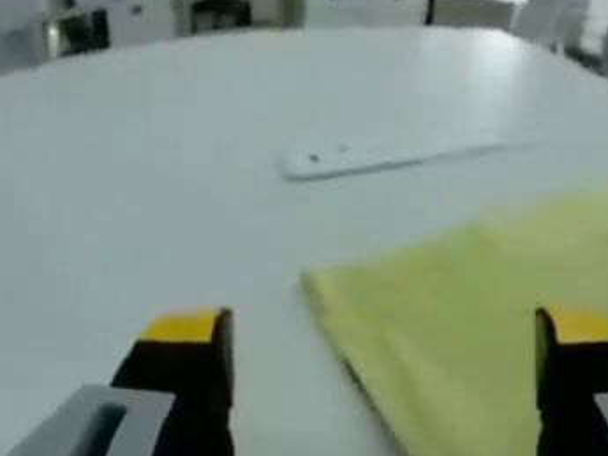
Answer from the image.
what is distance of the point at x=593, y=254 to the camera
It's roughly 22.0 cm from the lens.
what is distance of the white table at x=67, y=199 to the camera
It's roughly 30.0 cm from the lens.
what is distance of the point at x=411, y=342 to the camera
It's roughly 19.3 cm from the lens.
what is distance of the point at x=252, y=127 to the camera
It's roughly 39.7 cm from the lens.
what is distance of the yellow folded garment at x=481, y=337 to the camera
It's roughly 18.8 cm from the lens.
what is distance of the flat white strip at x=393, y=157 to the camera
It's roughly 34.3 cm from the lens.
